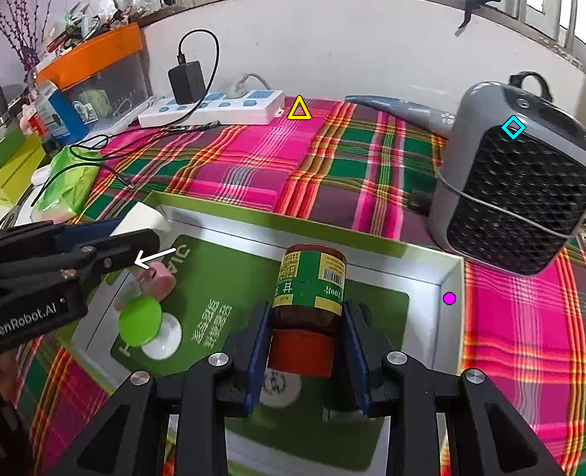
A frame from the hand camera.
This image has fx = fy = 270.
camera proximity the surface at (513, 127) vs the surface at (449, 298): the surface at (513, 127)
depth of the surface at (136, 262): 12.5 cm
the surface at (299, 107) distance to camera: 36.0 cm
